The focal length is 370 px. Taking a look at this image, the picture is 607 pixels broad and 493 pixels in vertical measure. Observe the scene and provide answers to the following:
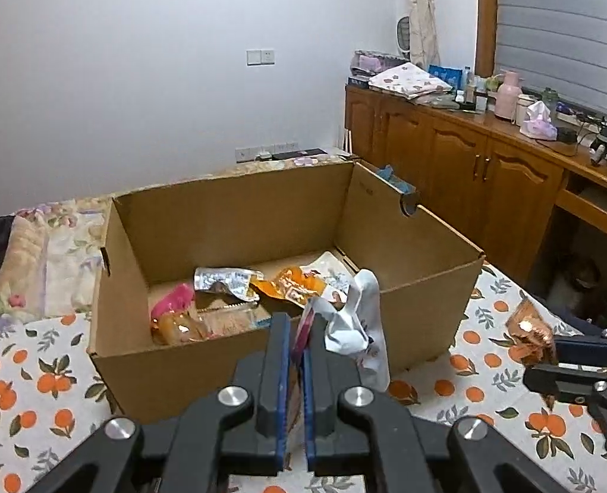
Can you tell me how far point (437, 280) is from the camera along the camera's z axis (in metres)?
0.264

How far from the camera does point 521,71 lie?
59.59 inches

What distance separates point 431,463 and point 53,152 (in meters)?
2.198

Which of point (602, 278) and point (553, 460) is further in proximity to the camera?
point (602, 278)

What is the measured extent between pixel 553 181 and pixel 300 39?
162.4 centimetres

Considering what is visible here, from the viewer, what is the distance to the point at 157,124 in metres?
1.865

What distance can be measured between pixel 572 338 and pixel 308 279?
0.299 metres

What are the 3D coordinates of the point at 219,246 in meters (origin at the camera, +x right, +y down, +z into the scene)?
(-0.103, 0.000, 0.442)

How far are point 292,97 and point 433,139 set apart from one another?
3.092 feet

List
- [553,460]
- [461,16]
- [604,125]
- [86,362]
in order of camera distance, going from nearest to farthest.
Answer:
[553,460], [86,362], [604,125], [461,16]

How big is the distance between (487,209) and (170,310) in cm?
149.6

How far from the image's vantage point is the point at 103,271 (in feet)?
0.841

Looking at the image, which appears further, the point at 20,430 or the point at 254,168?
the point at 254,168

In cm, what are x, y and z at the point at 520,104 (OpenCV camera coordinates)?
(100.4, -64.1, 137.7)

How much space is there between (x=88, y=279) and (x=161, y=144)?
4.270 feet

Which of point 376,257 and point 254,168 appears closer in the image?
point 376,257

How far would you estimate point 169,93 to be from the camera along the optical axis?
1805 mm

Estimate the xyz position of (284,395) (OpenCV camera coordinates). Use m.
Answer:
(-0.005, 0.036, 0.084)

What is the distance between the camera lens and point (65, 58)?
4.686 feet

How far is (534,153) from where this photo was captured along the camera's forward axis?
3.861ft

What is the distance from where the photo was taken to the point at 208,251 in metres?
0.440

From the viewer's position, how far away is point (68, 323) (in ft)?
1.180

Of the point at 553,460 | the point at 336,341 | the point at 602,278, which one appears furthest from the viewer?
the point at 602,278
